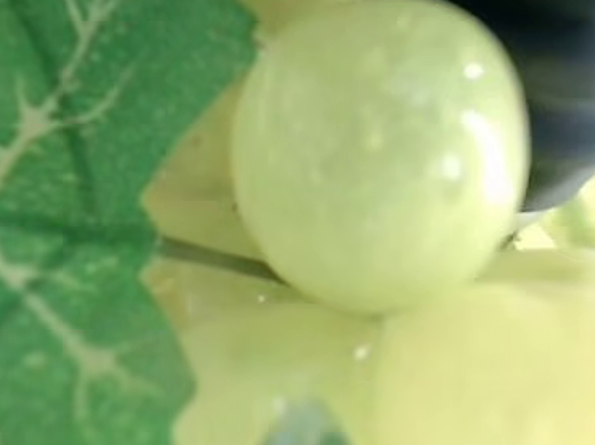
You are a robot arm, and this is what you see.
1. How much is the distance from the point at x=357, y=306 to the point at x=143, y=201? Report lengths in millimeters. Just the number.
29
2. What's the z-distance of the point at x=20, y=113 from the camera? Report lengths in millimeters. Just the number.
54
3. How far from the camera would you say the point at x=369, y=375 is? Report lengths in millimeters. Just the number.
59
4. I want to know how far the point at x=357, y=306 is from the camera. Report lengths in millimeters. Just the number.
62
